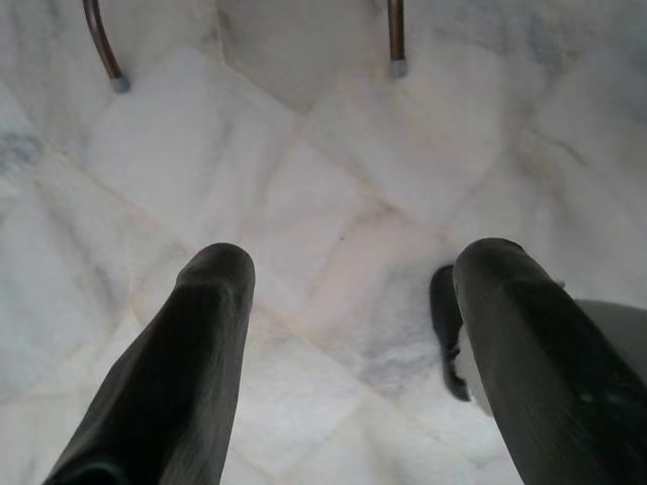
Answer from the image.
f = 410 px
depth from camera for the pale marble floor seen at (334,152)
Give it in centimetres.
61.7 cm.
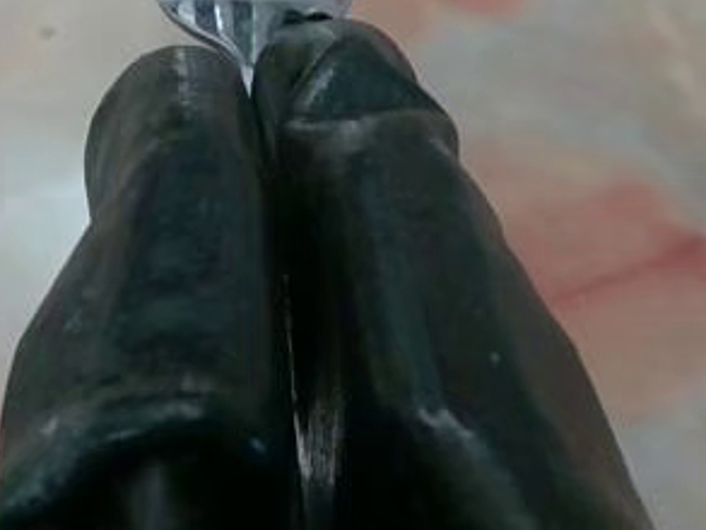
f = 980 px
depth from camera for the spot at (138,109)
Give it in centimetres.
9.1 cm.
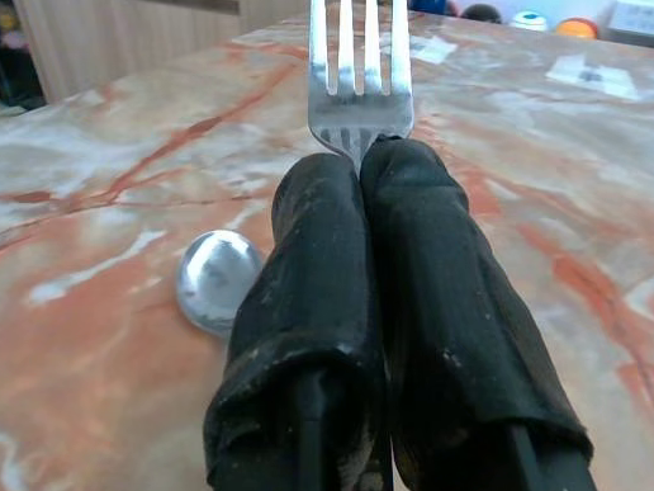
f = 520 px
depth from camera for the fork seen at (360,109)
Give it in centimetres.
11.2 cm.
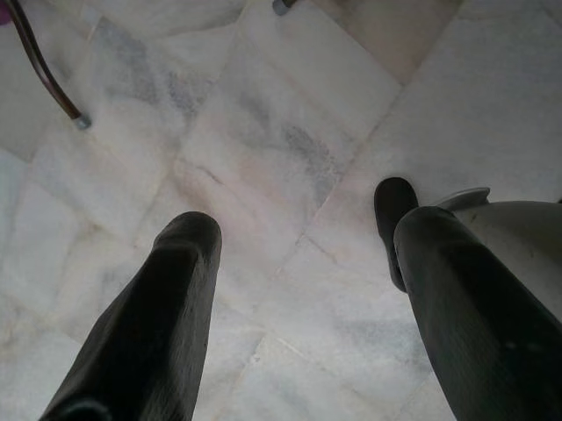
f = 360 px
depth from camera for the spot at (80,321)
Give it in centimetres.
71.5 cm.
